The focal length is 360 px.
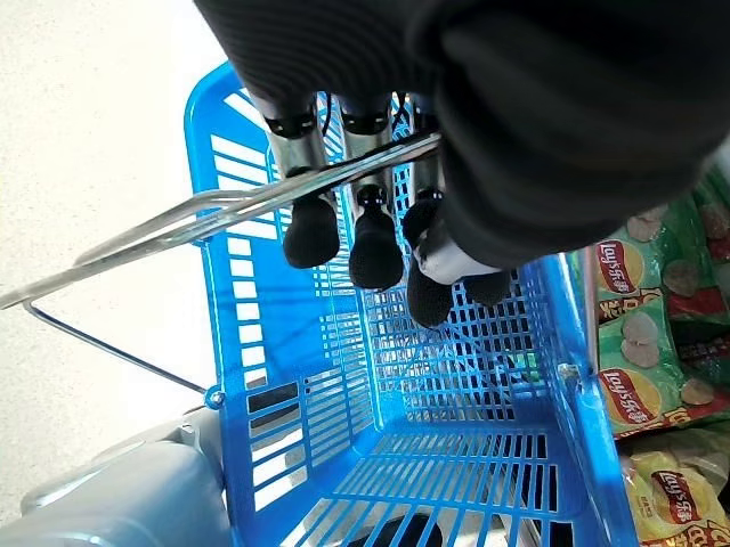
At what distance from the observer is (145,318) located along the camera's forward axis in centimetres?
61.2

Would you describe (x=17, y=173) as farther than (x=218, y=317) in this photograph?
Yes

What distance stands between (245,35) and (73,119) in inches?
31.81

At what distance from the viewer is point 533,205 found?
0.202 ft

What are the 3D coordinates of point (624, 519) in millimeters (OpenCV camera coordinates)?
(103, 93, 146)

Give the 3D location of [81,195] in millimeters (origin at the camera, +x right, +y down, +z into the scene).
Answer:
(-507, -172, 619)

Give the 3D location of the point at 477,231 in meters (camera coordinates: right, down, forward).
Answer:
(0.022, -0.013, 0.075)

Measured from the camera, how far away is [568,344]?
155 millimetres

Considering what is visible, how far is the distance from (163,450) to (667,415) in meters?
0.513

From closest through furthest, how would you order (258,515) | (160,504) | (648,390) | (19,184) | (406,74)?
(406,74)
(160,504)
(258,515)
(648,390)
(19,184)

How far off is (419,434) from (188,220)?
0.344 m

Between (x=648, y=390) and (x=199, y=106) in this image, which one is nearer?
(x=199, y=106)

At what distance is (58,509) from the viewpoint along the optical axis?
14.7cm

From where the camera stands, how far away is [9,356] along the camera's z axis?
0.501 meters

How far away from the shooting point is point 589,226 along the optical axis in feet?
0.215

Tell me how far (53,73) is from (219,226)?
2.688 ft

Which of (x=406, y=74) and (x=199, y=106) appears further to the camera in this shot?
(x=199, y=106)

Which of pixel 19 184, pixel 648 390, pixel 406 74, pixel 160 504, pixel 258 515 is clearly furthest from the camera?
pixel 19 184

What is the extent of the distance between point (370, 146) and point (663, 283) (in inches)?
17.58

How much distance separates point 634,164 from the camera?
53mm

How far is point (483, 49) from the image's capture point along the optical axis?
0.049 m

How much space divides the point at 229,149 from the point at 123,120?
578 millimetres

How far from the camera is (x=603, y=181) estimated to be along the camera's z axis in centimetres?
5.6
